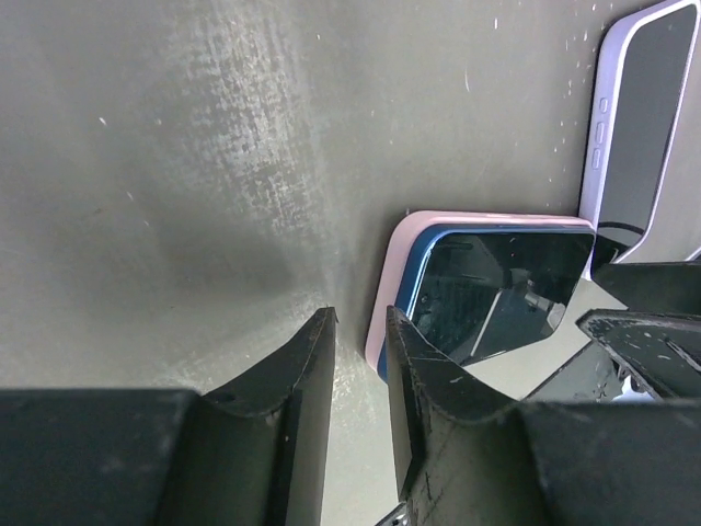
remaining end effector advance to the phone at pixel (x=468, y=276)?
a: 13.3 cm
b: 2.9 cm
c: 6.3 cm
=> b
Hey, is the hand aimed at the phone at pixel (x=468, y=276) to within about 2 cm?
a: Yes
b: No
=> b
